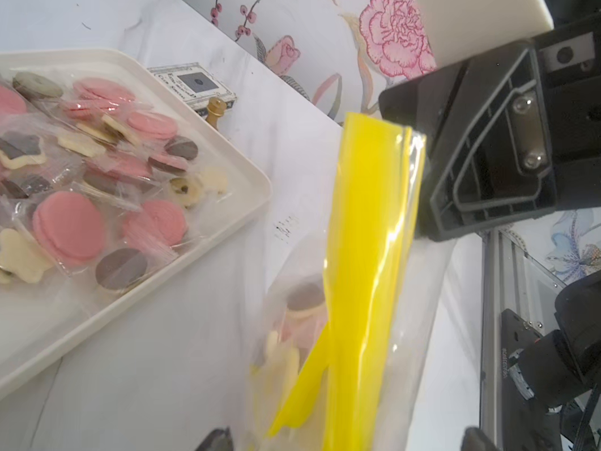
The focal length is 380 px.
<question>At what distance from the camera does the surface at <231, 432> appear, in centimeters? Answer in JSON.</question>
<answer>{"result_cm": 24.7}</answer>
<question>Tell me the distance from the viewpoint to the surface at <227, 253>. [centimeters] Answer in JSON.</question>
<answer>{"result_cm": 34.1}</answer>
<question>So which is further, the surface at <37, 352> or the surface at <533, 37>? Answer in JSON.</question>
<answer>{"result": "surface at <37, 352>"}</answer>
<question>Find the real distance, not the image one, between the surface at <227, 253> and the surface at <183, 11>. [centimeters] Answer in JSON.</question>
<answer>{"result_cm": 44.2}</answer>
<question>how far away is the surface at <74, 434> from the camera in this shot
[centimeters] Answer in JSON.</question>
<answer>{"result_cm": 21.5}</answer>
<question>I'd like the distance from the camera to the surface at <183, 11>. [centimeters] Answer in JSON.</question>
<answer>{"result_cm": 61.6}</answer>
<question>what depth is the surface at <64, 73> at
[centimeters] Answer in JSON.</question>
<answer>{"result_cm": 38.2}</answer>
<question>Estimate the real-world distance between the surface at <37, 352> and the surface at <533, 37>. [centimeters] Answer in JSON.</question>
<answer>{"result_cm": 28.2}</answer>
